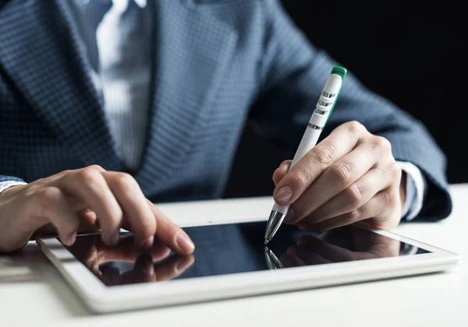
Need to know if pixel (23, 19) is further from the camera than the tablet screen. Write 1 for yes and 0 for no. 1
depth from camera for the tablet computer ~51.2 cm
For this image, determine the depth of the shirt cuff seen at (413, 190). ~74.5 cm
Which is closer to where the photo was taken from, pixel (117, 99) or the white stylus pen? The white stylus pen
